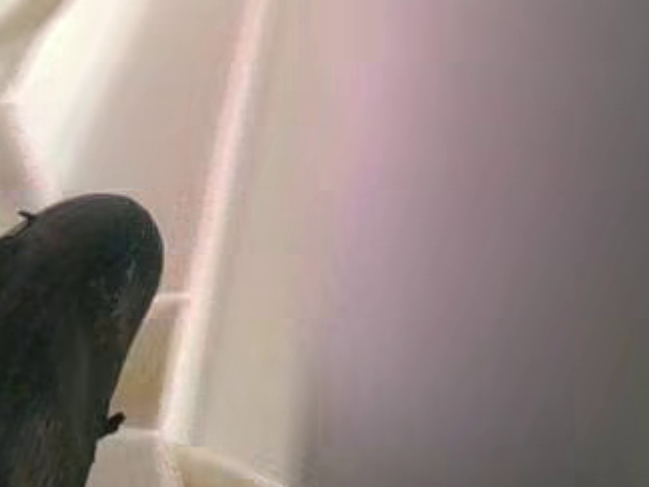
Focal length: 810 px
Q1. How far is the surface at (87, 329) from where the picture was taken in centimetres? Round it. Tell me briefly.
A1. Depth: 8 cm.

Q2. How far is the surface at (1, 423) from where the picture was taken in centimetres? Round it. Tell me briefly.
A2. Depth: 6 cm.

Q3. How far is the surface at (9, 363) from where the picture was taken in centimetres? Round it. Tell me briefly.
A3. Depth: 7 cm.

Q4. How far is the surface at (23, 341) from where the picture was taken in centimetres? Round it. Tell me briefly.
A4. Depth: 7 cm.

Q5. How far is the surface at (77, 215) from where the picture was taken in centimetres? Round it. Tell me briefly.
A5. Depth: 8 cm.

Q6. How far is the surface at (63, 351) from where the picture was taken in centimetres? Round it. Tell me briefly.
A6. Depth: 7 cm.

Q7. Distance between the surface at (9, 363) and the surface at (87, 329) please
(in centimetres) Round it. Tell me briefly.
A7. About 1 cm, straight-line.

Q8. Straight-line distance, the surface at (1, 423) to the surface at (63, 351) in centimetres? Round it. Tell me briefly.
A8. Somewhere around 1 cm.

